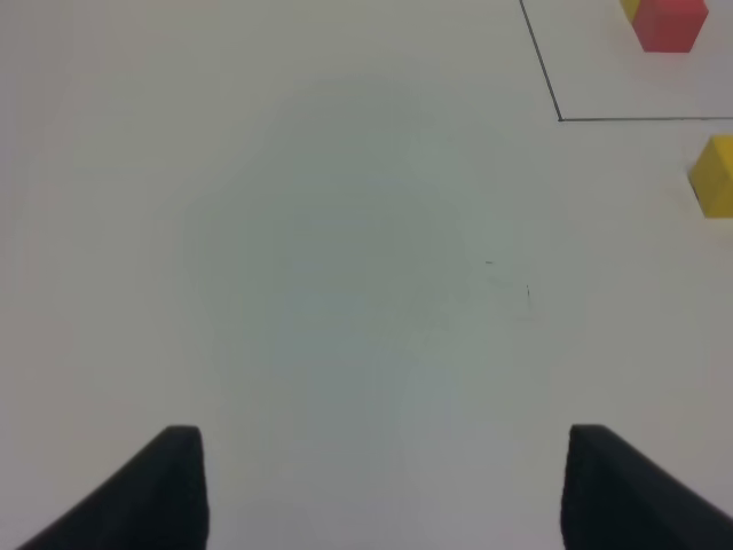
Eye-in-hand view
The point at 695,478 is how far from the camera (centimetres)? Estimated at 35.7 cm.
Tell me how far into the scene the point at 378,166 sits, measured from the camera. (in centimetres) Maybe 47.7 cm.
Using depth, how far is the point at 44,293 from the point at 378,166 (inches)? approx 8.8 in
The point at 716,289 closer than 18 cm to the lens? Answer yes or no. no
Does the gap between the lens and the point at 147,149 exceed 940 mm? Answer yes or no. no
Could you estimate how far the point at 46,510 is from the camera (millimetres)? Close to 335 mm.
